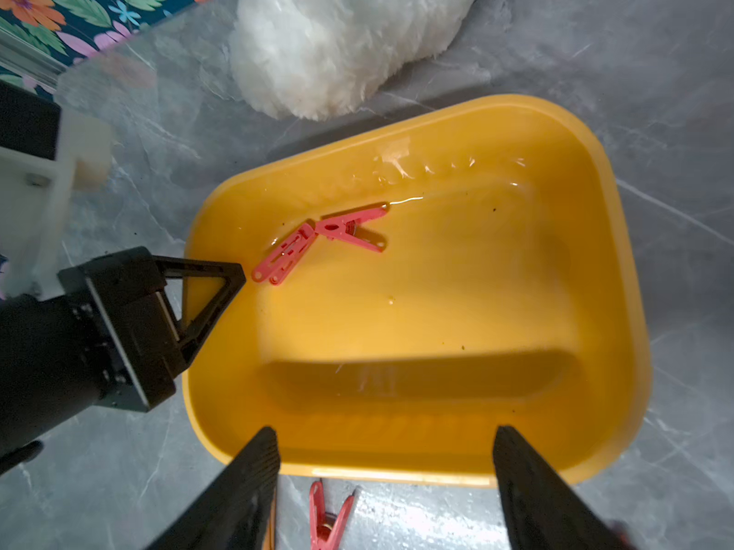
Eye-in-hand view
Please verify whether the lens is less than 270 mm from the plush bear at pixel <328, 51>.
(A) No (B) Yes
(B) Yes
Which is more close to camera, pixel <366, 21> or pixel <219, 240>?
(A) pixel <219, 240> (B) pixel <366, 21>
(B) pixel <366, 21>
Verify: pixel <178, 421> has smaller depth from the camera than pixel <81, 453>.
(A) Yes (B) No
(A) Yes
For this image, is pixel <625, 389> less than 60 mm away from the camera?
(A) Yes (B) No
(B) No
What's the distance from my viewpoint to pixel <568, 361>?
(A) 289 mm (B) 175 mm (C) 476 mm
(B) 175 mm
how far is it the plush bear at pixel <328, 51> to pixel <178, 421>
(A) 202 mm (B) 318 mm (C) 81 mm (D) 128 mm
(B) 318 mm
